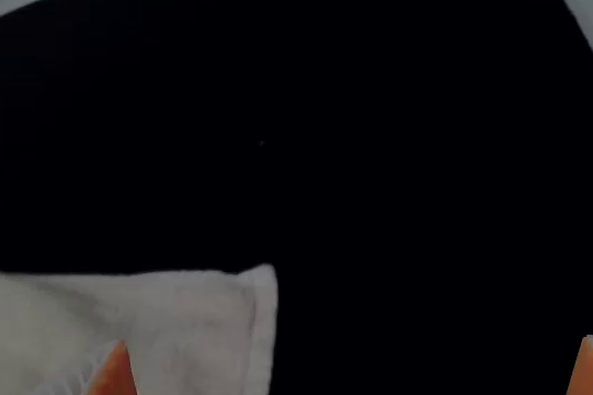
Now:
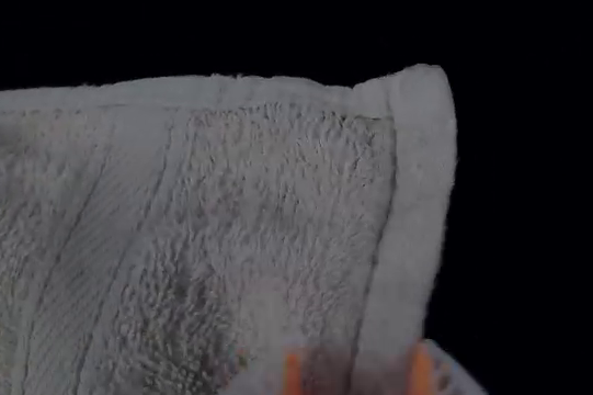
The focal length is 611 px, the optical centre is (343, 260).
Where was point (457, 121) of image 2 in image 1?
[275, 284]
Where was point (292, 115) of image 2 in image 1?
[215, 286]
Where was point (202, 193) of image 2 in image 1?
[177, 321]
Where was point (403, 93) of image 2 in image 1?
[255, 275]
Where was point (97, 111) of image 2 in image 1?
[126, 288]
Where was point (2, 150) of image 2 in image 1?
[80, 304]
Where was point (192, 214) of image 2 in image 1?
[174, 329]
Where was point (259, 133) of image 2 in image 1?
[198, 296]
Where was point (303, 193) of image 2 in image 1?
[217, 318]
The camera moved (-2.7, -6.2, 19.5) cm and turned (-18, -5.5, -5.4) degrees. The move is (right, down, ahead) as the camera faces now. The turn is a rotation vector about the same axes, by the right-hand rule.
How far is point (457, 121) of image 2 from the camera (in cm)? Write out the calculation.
Match in image 1: (275, 284)
Lens distortion: too large to triangulate
Depth ≈ 12.9 cm
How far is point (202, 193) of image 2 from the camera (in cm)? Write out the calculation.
Match in image 1: (177, 321)
Lens distortion: too large to triangulate
Depth ≈ 13.5 cm
